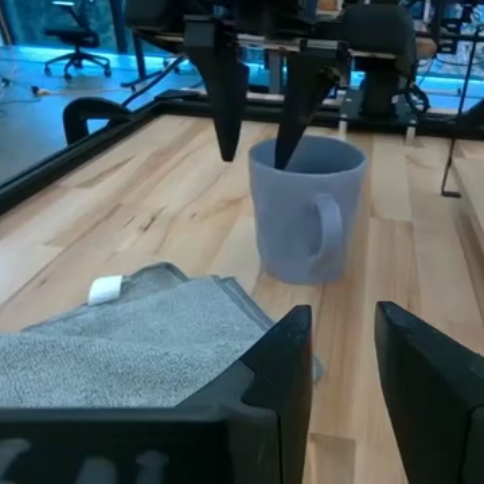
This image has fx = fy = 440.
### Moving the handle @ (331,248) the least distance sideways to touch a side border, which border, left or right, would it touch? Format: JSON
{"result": "right"}

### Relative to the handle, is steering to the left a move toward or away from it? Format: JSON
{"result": "away from"}

